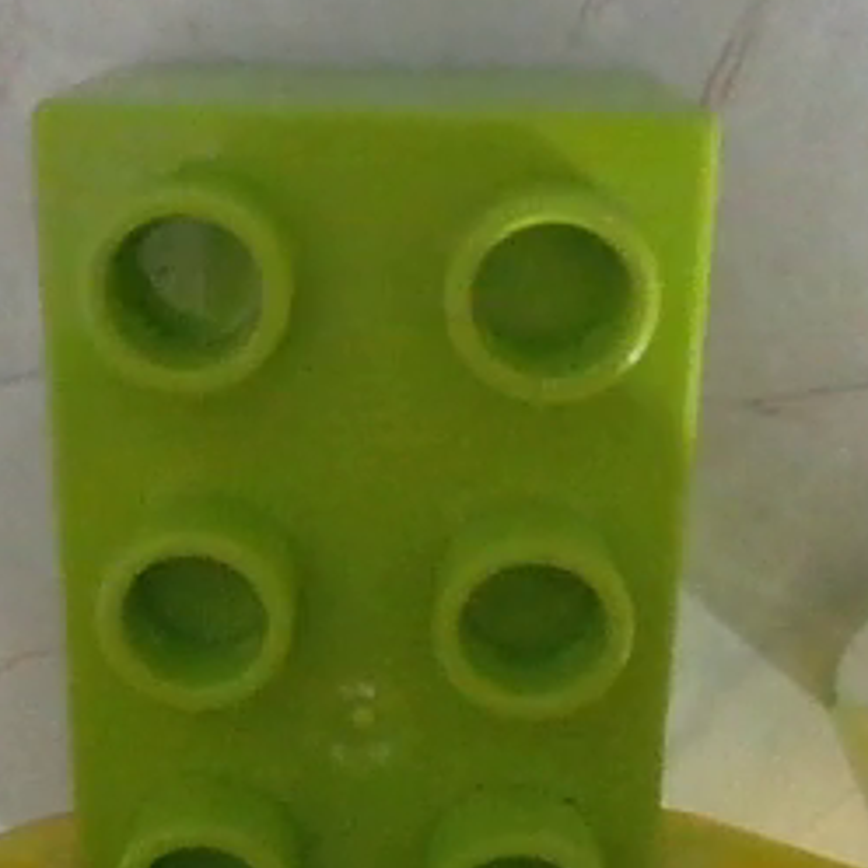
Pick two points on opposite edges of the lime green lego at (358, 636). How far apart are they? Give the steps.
Actual span ≈ 3.2 cm
Opposite edges: (68, 633), (667, 640)
Span in pixels = √((667 - 68)² + (640 - 633)²) = 599 px
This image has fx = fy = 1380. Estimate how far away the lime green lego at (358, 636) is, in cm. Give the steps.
Distance from the camera = focal length × actual span / span in pixels = 1380 × 3.2 / 599 = 7.4 cm
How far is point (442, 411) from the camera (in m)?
0.070
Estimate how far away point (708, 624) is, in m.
0.090
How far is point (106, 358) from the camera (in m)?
0.068
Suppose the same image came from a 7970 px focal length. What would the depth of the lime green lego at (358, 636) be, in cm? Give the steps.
Distance from the camera = focal length × actual span / span in pixels = 7970 × 3.2 / 599 = 42.6 cm
